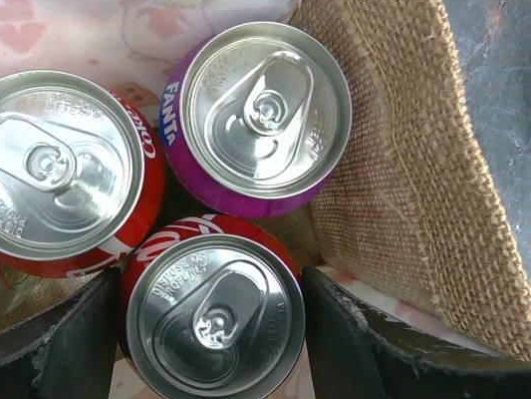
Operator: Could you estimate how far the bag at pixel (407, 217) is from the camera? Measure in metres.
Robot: 0.124 metres
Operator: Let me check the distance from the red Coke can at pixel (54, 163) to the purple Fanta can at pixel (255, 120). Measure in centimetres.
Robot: 5.9 centimetres
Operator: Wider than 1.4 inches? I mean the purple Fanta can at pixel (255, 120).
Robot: yes
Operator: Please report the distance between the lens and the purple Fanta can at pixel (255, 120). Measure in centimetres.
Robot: 11.5 centimetres
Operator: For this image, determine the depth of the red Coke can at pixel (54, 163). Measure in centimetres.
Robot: 10.8 centimetres
